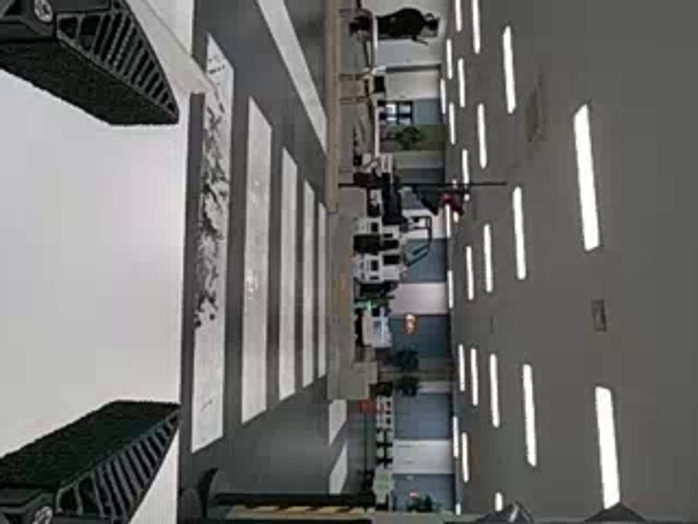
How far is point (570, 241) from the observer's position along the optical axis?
457.9 cm

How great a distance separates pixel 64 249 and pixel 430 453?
14.62m

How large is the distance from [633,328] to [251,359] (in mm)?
2718

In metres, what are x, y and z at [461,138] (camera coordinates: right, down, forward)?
(2.717, -2.982, 11.384)

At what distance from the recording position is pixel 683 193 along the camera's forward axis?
272.5 cm

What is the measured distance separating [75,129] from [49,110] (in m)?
0.03

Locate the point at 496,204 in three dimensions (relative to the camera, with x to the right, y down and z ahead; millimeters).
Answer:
(2505, -985, 8010)

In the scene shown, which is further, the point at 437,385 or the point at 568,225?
the point at 437,385

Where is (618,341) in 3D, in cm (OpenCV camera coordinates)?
(206.4, 61.1, 358.0)

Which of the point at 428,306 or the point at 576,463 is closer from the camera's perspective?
the point at 576,463

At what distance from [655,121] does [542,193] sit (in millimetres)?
2480

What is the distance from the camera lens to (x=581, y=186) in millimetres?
4259

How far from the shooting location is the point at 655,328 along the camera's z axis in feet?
10.03

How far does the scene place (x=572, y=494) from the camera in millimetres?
4567

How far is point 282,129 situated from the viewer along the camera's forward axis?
14.142 ft

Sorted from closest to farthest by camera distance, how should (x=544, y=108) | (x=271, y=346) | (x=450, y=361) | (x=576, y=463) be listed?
(x=271, y=346)
(x=576, y=463)
(x=544, y=108)
(x=450, y=361)

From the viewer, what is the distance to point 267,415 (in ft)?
11.90

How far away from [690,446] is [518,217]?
4175 mm

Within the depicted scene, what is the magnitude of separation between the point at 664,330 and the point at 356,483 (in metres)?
8.41

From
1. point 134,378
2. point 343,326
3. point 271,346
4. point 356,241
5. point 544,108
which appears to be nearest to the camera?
point 134,378

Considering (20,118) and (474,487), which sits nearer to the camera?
(20,118)

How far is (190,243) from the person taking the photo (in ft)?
7.83

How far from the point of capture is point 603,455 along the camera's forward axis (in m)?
3.79
